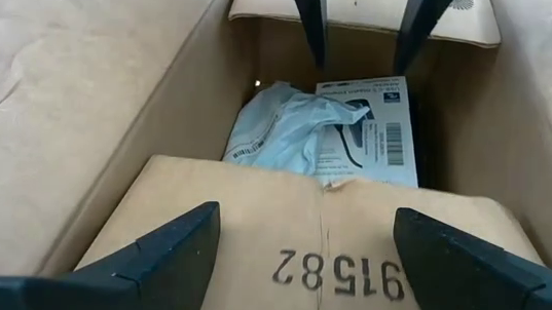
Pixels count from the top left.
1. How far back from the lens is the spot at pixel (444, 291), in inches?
about 3 in
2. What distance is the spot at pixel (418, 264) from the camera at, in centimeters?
about 9 cm
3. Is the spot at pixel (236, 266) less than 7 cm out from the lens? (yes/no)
no
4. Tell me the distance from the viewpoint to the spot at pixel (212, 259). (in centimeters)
about 10 cm
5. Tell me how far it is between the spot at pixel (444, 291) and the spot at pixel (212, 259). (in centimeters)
about 6 cm
